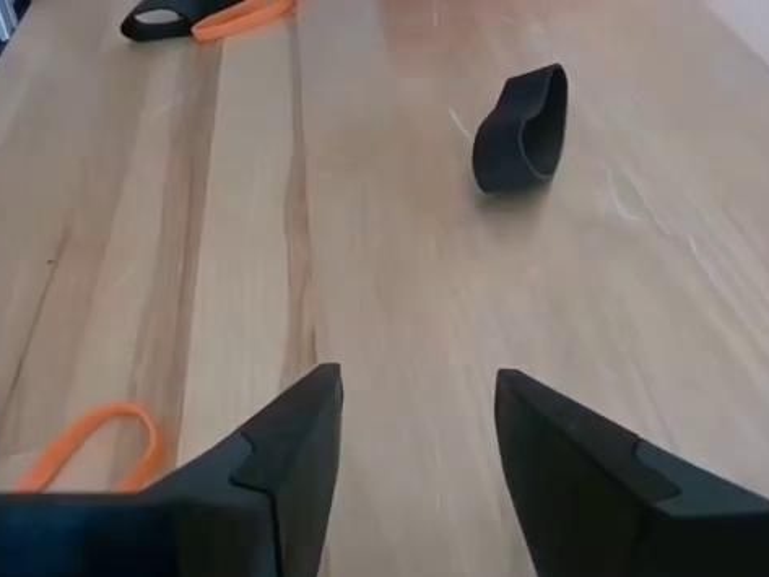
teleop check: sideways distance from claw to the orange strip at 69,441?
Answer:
11.4cm left.
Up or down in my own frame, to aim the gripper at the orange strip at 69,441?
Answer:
Down.
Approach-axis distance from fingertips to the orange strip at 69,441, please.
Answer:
~5.2cm.
